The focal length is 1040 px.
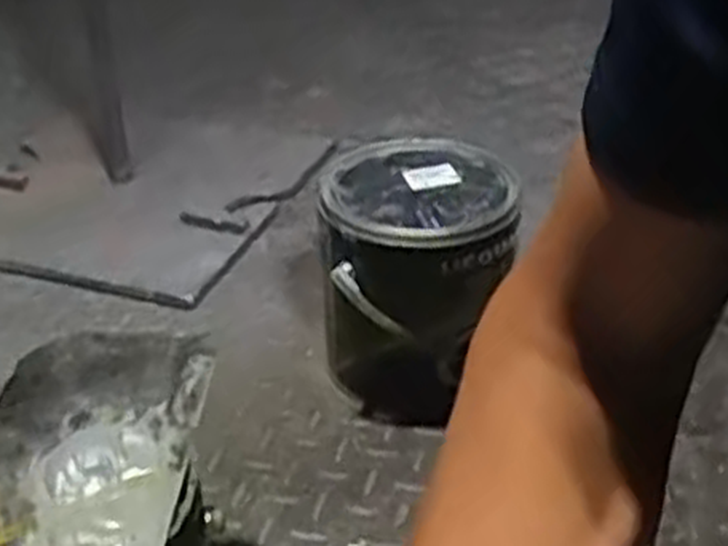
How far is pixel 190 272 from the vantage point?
3.176 feet

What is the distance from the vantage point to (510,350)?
34.6 cm

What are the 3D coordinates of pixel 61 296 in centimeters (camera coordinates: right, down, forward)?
(-28.1, 2.2, 98.0)

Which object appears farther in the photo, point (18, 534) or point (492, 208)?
point (492, 208)

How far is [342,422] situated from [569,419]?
50.5 centimetres

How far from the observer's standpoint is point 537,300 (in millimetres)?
344

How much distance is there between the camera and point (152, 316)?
0.94 m

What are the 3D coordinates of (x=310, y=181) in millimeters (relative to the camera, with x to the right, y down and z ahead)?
(-58, -100, 1136)

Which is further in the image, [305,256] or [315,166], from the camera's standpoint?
[315,166]

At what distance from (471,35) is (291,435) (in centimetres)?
78.5

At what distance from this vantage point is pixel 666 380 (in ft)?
1.16

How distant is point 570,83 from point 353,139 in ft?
1.23

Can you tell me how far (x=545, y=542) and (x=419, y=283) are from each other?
43.2 centimetres

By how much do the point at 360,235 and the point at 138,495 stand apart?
283 mm

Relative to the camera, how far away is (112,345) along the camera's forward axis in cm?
64.3

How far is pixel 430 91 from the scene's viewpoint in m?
1.34

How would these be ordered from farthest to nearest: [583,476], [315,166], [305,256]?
[315,166] → [305,256] → [583,476]

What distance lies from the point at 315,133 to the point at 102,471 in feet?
2.34

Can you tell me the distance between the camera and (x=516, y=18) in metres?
1.48

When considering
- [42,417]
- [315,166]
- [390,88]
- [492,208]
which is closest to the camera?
[42,417]

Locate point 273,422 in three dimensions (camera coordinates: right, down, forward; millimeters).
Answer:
(-71, 118, 826)

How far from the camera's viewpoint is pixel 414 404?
80.1cm

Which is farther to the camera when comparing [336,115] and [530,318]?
[336,115]
